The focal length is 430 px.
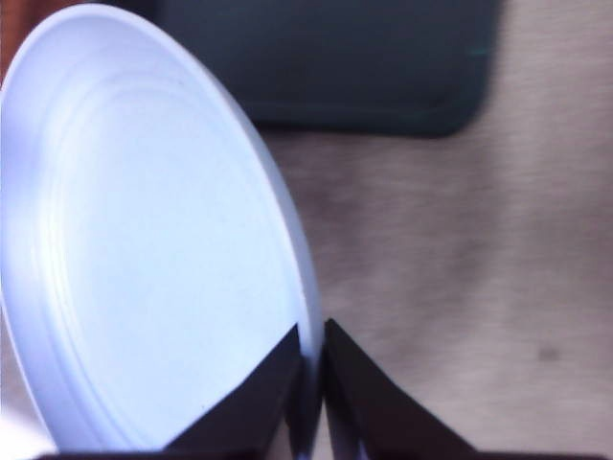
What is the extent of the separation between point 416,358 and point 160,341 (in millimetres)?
112

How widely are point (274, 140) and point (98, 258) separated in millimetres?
110

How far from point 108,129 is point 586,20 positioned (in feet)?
0.673

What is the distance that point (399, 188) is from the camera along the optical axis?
0.696 feet

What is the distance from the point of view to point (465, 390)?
0.622 feet

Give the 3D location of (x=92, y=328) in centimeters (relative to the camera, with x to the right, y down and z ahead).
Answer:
(-10.6, 4.7, 20.7)

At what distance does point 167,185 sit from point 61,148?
0.240 feet

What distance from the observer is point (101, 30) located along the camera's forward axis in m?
0.137

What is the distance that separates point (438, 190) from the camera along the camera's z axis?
20.4cm

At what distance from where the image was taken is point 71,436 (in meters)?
0.198

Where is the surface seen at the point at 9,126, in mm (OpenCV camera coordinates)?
(-132, -44, 187)

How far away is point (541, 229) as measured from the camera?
0.606ft

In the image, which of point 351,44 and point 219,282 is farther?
point 351,44

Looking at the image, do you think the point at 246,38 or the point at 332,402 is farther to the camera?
the point at 246,38

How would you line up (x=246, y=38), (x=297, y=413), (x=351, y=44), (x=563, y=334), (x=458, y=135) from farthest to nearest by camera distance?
(x=246, y=38) → (x=351, y=44) → (x=458, y=135) → (x=563, y=334) → (x=297, y=413)

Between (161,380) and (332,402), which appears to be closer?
(332,402)

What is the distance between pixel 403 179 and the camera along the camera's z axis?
212 millimetres

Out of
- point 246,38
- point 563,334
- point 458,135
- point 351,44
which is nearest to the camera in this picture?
point 563,334

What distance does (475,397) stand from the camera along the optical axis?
18.8 centimetres

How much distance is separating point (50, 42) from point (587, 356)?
0.761ft

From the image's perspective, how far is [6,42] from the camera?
0.837 ft

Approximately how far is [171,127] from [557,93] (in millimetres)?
161

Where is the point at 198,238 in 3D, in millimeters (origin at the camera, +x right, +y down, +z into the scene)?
(-39, 3, 147)
